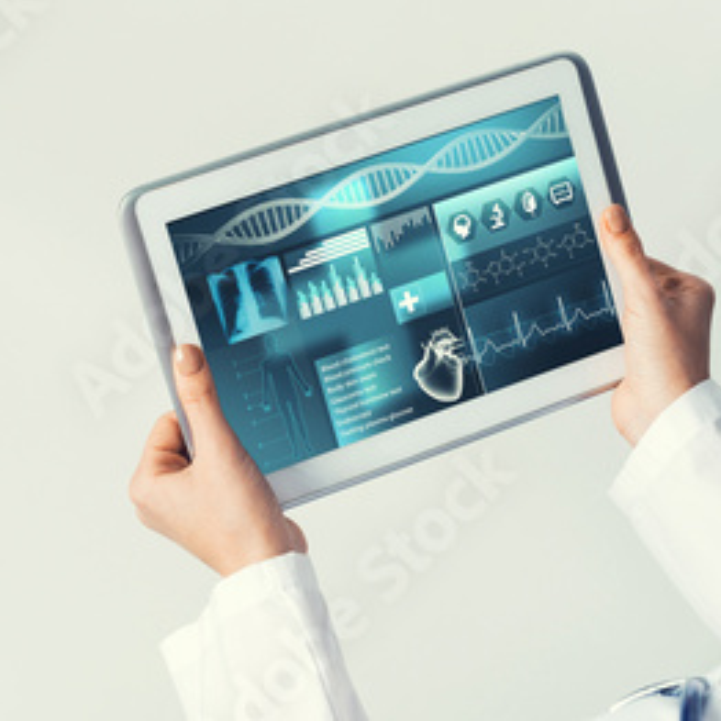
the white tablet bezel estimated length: 245 mm.
